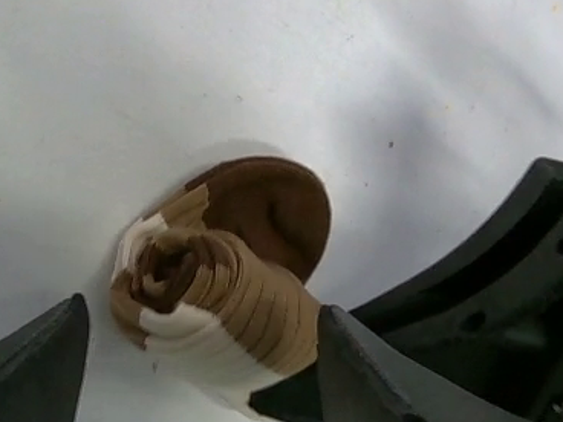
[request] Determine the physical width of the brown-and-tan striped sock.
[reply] 0.060 meters
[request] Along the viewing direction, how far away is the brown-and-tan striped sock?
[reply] 0.166 meters
